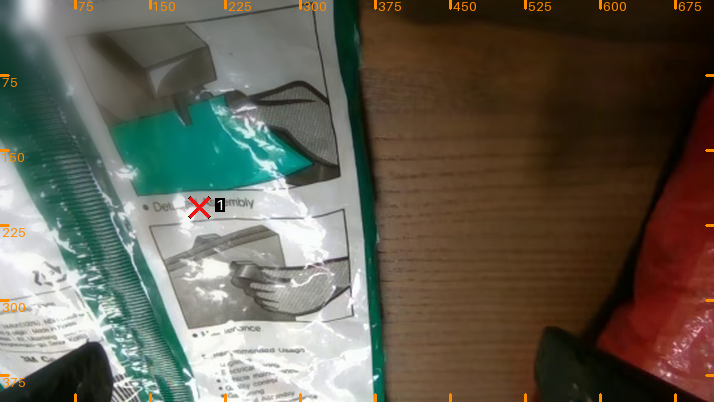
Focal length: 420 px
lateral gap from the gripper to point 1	Left 2.8 centimeters
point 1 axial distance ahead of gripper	2.5 centimeters
